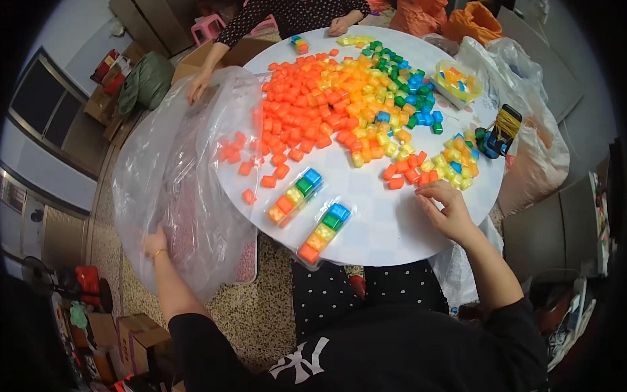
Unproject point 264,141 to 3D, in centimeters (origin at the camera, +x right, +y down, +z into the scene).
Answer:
(-10.7, -12.0, 43.1)

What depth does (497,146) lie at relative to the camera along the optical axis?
0.317 meters

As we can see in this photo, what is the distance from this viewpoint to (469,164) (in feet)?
1.156

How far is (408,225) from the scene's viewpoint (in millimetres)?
344

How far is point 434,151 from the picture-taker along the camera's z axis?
38.9 centimetres

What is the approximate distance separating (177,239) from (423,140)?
710mm

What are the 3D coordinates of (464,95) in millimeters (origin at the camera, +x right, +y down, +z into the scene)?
(398, -260, 378)

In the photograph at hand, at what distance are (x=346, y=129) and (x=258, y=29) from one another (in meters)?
2.368

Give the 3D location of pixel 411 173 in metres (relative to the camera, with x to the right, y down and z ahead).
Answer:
(0.192, -0.043, 0.366)

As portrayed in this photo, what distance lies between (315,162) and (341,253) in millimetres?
185

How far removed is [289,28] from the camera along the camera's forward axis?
63.5 cm

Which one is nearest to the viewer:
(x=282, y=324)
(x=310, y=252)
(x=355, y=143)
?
(x=310, y=252)

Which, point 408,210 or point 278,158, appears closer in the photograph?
point 408,210

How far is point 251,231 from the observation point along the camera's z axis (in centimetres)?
46.9

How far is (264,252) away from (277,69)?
812 mm

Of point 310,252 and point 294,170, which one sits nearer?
point 310,252

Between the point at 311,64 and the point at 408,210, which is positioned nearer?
the point at 408,210

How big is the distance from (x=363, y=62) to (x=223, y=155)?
434 mm

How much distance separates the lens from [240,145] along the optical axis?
1.441 feet

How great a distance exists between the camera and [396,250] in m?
0.335

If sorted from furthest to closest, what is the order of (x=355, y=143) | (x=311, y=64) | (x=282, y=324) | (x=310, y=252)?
(x=282, y=324), (x=311, y=64), (x=355, y=143), (x=310, y=252)

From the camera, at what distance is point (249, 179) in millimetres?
427

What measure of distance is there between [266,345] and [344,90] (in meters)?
1.110
